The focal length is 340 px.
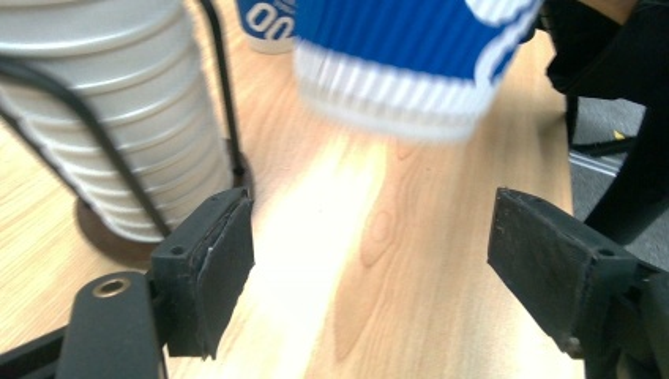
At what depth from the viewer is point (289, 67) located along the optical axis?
33.1 centimetres

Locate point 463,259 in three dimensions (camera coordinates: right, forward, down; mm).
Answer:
(83, 222, 45)

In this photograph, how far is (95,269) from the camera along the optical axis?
19.6 centimetres

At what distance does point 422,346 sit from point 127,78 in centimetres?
18.7

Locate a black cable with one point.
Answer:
(224, 87)

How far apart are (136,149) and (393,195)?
0.545 ft

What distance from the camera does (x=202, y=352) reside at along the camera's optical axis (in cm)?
7.0

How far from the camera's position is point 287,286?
201mm

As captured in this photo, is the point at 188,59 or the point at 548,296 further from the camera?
the point at 188,59

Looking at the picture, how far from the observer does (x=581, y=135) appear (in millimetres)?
1307

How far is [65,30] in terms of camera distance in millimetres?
102

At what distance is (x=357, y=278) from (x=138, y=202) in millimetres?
125

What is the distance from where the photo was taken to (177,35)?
0.426ft

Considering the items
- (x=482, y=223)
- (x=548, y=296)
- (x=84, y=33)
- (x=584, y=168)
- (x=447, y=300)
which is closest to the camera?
(x=548, y=296)

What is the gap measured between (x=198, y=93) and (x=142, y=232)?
0.089 m

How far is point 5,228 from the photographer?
8.08 inches

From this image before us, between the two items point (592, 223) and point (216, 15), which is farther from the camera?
point (592, 223)

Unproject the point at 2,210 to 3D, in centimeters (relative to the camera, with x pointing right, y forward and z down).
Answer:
(-20.7, 21.2, 1.3)

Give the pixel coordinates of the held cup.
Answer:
[403, 54]
